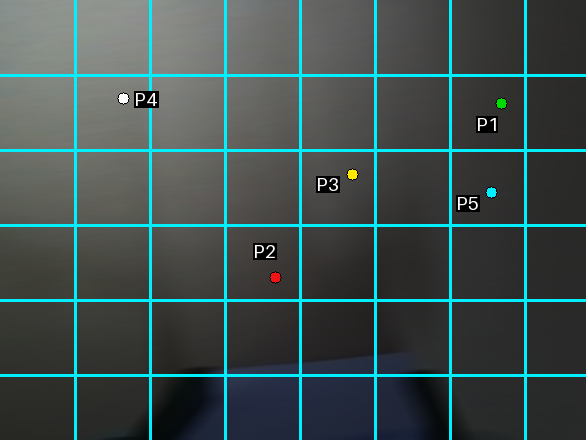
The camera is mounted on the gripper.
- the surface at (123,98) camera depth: 180 mm.
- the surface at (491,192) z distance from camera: 183 mm.
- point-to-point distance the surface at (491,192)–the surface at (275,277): 72 mm.
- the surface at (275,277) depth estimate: 184 mm.
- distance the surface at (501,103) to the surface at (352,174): 52 mm.
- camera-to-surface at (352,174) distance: 182 mm.
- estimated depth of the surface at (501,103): 181 mm.
